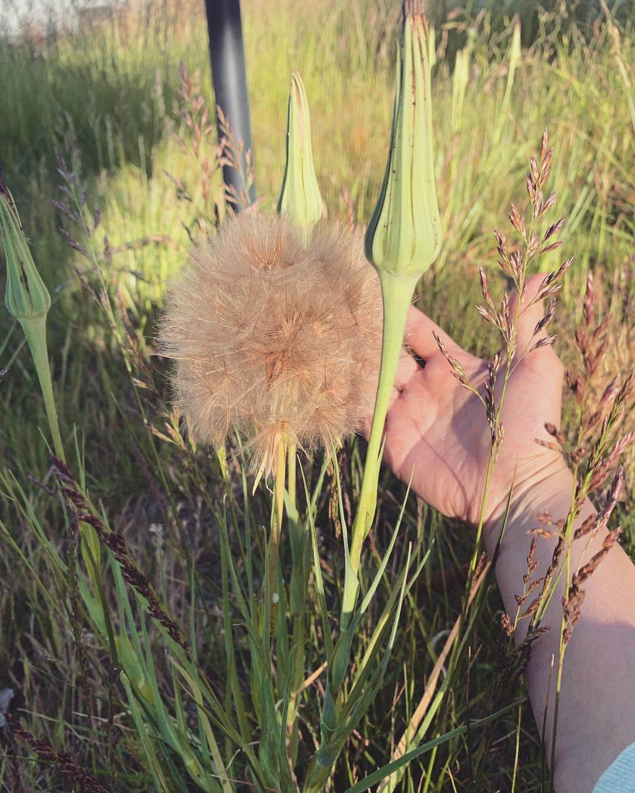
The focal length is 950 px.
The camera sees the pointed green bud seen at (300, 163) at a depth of 0.355 metres.
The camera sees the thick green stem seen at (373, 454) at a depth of 0.296 metres.
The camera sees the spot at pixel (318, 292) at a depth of 0.358 metres.
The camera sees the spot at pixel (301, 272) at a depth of 0.356 metres.
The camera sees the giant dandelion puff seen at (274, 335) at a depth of 0.358 metres.
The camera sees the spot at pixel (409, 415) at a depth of 0.520 metres.
